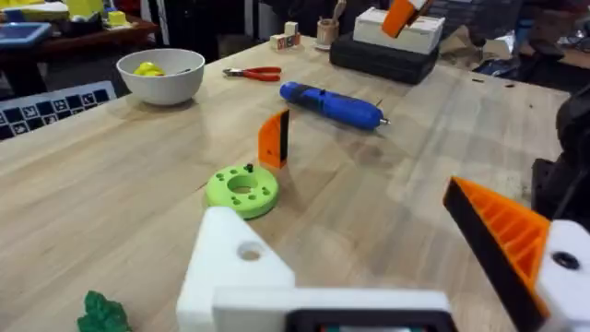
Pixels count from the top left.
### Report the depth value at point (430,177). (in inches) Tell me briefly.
Measured from the camera, point (430,177) is 19.1in away.

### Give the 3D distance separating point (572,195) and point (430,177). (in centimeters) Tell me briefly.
As the crow flies, point (572,195) to point (430,177) is 15.9cm.

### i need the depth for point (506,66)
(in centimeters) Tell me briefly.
Seen from the camera, point (506,66) lies at a depth of 98.3cm.

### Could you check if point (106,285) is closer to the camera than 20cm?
Nope

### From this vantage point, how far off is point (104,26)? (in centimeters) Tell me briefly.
The range from the camera to point (104,26) is 142.1cm.

